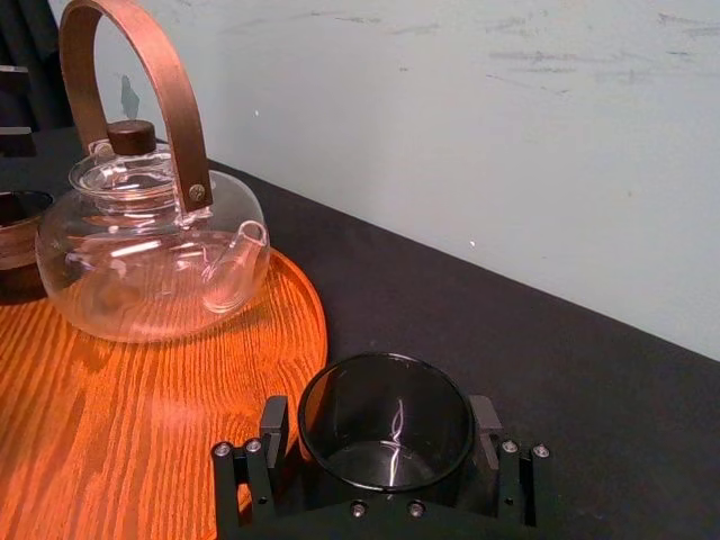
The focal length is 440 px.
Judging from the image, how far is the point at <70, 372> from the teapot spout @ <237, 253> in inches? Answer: approx. 4.9 inches
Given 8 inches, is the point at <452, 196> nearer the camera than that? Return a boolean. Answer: false
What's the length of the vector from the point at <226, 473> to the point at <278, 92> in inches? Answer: approx. 16.9 inches
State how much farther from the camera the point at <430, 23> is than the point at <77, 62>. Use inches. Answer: approx. 2.3 inches
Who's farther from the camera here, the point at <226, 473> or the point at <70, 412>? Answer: the point at <70, 412>
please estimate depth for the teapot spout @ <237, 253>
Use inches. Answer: approx. 9.8 inches
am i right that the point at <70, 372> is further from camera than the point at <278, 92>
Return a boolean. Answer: false
